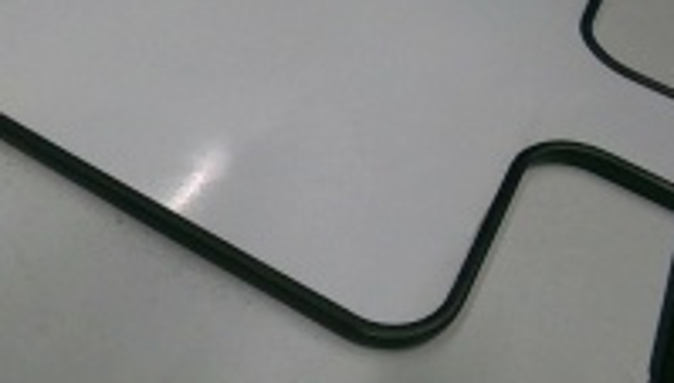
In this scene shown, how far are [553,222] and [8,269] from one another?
0.417 feet

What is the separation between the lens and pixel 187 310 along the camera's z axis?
148mm

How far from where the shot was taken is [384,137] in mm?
189

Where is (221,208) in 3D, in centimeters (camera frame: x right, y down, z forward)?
(-2.6, 0.4, 16.3)

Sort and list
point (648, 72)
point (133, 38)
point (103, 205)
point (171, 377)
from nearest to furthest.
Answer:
point (171, 377) → point (103, 205) → point (133, 38) → point (648, 72)

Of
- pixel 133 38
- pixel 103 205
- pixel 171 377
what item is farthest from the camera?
pixel 133 38

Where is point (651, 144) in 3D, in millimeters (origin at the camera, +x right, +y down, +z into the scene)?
(82, -12, 209)

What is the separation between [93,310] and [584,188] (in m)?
0.125

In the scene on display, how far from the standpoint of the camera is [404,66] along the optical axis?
0.208m

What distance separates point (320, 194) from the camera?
172mm

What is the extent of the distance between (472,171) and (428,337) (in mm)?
49

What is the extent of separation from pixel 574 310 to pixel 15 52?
0.148m

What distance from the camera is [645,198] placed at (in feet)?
0.653

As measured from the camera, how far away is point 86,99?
17.4 cm

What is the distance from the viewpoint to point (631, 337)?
17.0cm

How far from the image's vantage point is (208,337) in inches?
5.72

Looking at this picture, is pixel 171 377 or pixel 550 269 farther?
pixel 550 269

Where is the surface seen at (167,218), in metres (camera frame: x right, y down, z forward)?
(-0.037, 0.006, 0.158)

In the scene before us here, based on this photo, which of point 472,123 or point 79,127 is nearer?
point 79,127

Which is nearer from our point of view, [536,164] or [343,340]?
[343,340]

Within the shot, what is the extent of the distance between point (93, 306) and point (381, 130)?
0.085 m

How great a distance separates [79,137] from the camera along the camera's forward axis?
166mm
